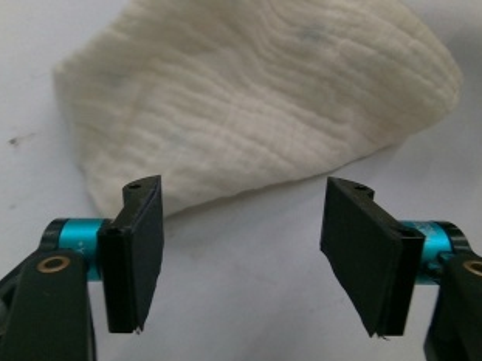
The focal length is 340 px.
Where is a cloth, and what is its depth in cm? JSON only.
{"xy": [230, 96], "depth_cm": 15.4}
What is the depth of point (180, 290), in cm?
13.8
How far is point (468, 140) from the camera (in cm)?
19.4
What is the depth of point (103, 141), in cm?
15.6
